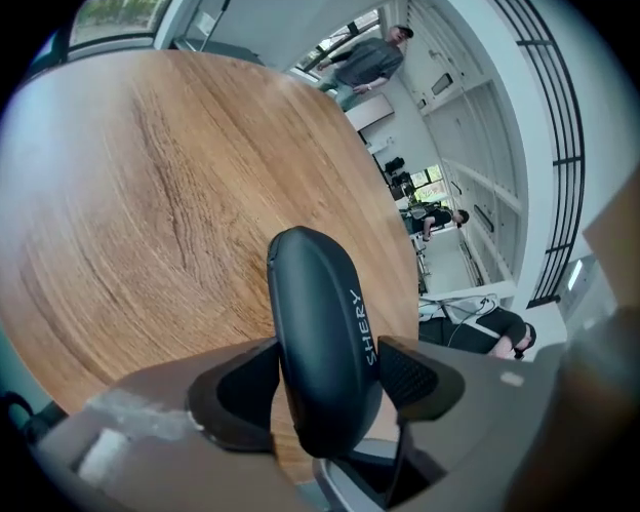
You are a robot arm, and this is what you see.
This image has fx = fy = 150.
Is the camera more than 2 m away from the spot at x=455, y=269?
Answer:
Yes.
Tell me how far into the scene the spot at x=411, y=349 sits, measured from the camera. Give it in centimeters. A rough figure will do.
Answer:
7 cm.
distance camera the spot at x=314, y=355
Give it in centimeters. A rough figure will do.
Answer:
8 cm.
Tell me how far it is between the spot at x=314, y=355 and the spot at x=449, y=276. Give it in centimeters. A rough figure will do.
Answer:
467 cm.
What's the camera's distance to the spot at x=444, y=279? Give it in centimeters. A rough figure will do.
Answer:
335 cm.
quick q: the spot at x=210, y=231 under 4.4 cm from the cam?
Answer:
No.
